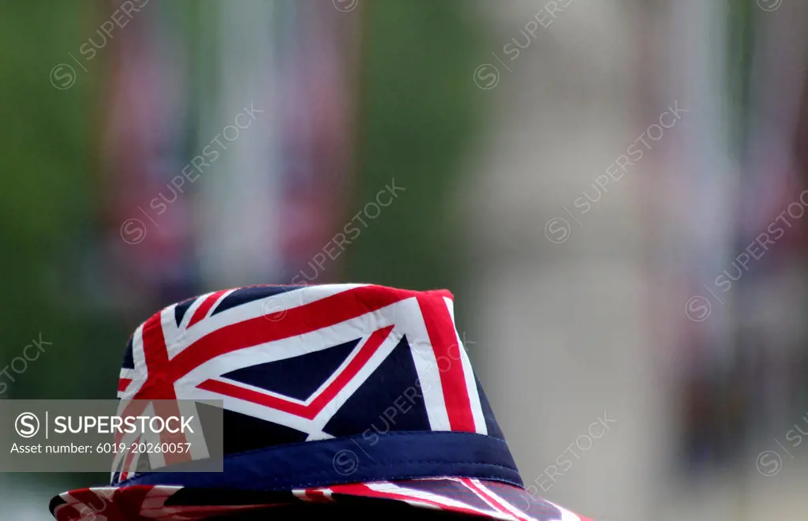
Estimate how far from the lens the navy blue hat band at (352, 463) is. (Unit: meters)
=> About 0.52 meters from the camera.
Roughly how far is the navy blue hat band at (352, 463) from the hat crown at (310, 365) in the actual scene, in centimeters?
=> It comes to 6 centimeters.
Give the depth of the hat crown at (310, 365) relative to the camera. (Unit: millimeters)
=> It's roughly 548 millimeters from the lens.
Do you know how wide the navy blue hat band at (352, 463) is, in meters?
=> I'd say 0.02 meters.
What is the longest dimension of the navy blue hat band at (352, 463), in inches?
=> I'd say 7 inches.
